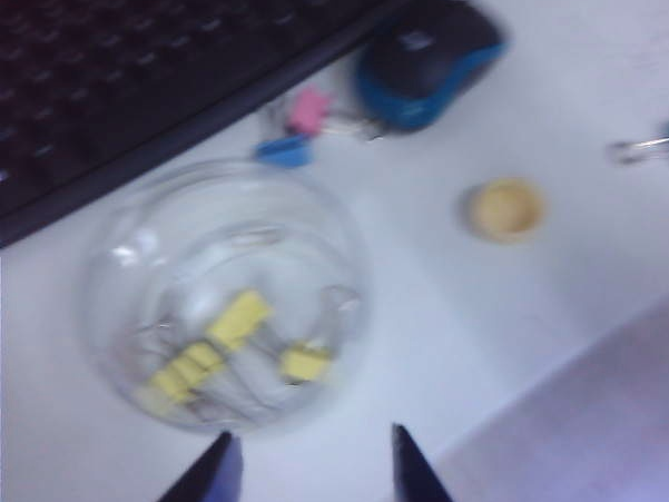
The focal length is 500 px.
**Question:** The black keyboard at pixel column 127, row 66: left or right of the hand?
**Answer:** left

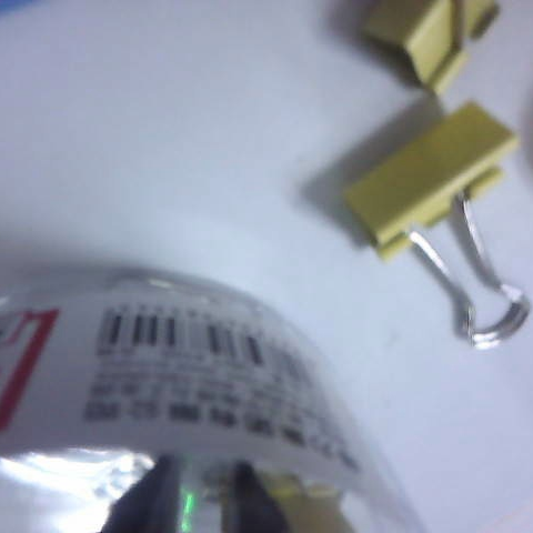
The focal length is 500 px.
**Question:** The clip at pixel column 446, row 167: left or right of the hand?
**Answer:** right

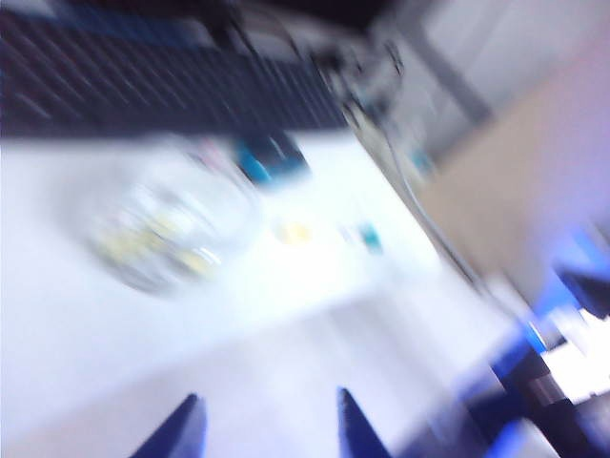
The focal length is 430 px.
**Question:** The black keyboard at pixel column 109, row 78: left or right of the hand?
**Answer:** left

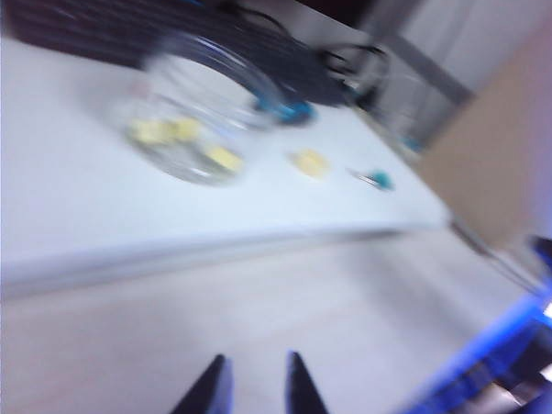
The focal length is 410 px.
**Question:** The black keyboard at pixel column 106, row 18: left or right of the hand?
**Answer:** left

